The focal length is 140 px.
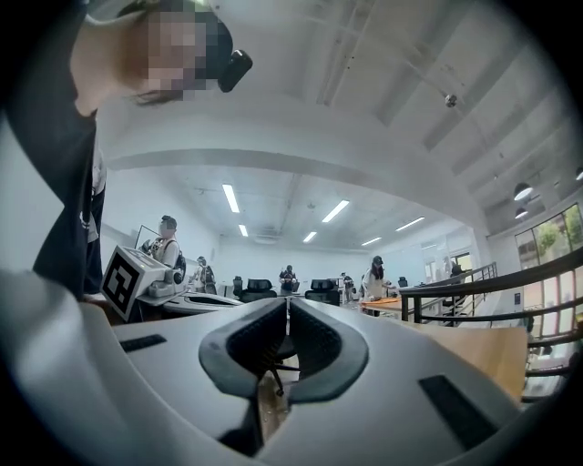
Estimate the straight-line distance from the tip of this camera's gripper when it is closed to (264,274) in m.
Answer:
6.604

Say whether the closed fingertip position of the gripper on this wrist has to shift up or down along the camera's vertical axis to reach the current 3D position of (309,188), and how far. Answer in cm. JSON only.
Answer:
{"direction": "up", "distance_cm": 132.9}

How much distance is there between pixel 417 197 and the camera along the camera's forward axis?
5.313ft

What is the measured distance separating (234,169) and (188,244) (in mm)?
3223

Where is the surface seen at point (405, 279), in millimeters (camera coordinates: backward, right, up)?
(-4959, 5176, -2145)

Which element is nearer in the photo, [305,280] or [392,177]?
[392,177]

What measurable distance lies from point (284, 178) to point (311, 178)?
71.0 cm

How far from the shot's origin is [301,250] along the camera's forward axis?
690.0 cm

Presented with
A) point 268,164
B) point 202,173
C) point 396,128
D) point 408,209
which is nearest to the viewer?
point 268,164

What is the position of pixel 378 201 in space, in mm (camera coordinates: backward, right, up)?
(-4448, 3185, 1110)

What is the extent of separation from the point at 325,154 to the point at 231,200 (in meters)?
2.755

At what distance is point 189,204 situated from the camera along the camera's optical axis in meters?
4.297

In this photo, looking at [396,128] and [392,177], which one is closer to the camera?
[392,177]

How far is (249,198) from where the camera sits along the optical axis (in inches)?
171.12

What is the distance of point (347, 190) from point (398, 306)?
3.431 meters

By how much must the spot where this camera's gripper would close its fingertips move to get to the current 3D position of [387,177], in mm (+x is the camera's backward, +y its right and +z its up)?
(-1292, 1176, 719)

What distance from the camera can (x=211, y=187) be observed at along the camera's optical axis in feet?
12.409

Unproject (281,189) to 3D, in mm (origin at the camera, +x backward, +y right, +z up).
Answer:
(-3928, -276, 1243)

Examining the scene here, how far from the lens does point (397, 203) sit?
4442mm

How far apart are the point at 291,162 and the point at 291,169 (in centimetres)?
9.6

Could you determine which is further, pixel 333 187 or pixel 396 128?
pixel 333 187

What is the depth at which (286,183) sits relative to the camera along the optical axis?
3.667 metres

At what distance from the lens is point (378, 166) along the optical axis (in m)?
1.445

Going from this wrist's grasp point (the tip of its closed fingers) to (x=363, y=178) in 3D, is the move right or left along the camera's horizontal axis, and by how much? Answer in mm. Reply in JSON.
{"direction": "right", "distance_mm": 851}

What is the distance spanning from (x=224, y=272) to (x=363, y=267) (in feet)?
23.549

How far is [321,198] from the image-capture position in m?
4.369

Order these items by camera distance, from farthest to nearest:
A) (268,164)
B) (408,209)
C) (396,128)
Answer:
(408,209)
(396,128)
(268,164)
